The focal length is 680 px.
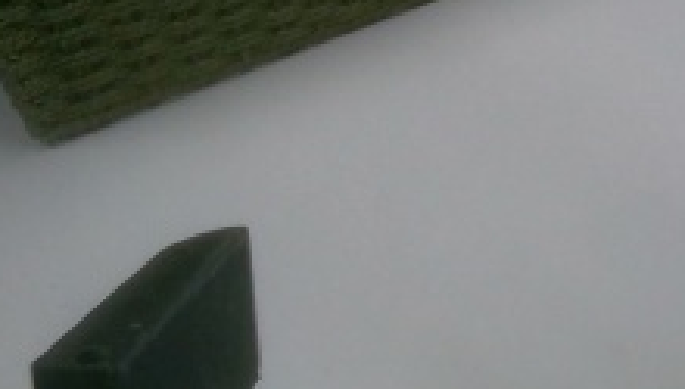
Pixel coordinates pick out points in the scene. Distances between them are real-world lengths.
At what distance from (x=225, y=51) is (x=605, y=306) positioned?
0.250m

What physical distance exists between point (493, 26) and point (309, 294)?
224 mm

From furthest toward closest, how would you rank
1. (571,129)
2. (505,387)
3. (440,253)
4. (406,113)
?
1. (406,113)
2. (571,129)
3. (440,253)
4. (505,387)

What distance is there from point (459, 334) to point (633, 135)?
142 mm

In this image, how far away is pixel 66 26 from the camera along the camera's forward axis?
1.135 ft

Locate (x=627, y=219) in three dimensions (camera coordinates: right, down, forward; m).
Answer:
(0.116, 0.010, 0.263)

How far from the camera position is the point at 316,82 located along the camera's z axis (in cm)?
38.3

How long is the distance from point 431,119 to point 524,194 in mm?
74

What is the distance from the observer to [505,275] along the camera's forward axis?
251 millimetres

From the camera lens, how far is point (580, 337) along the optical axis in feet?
0.732

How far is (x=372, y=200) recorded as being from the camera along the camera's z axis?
298 mm

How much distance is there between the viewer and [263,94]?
0.379 m

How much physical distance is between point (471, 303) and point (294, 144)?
135 mm

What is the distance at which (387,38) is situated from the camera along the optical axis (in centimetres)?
40.9

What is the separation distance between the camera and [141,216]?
31.4cm

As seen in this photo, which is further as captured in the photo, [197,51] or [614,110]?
[197,51]

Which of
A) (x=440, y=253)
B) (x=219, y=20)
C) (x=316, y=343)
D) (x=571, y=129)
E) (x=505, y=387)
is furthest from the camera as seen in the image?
(x=219, y=20)

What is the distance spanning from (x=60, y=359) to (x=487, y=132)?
274 millimetres

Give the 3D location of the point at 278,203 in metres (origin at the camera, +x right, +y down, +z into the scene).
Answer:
(-0.027, 0.004, 0.306)

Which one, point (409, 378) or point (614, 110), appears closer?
point (409, 378)

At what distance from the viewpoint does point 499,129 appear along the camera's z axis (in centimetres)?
32.4

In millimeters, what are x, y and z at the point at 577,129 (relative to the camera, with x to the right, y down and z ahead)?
(113, -32, 315)
